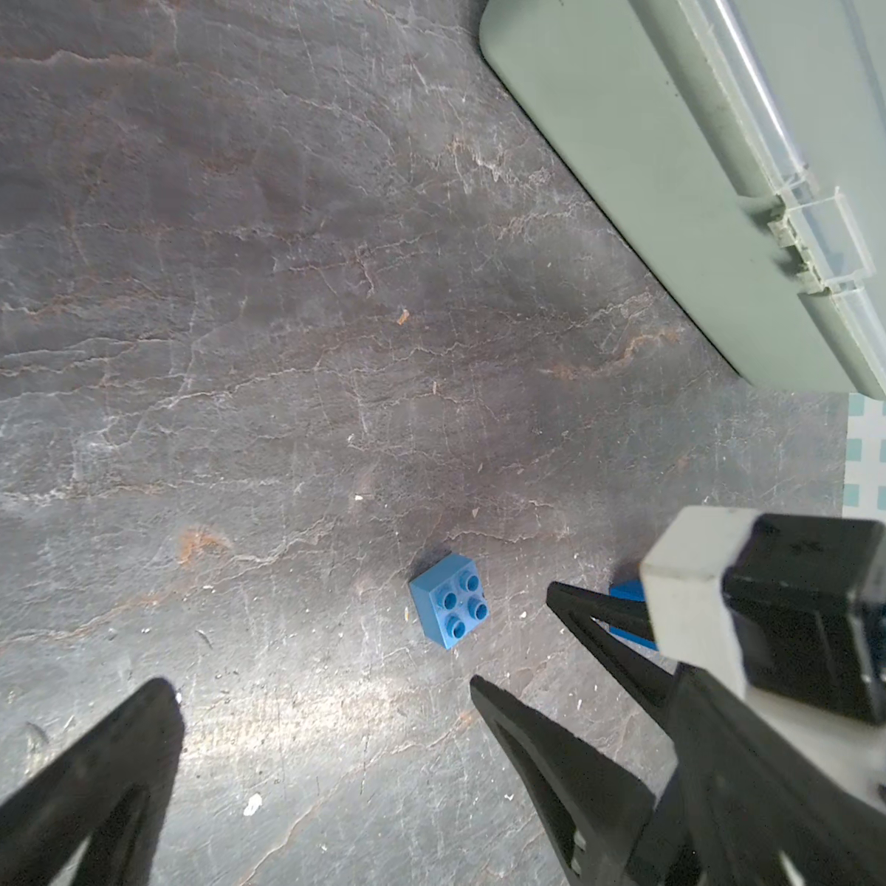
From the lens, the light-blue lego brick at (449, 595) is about 251 millimetres away.
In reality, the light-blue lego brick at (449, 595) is 37 millimetres wide.
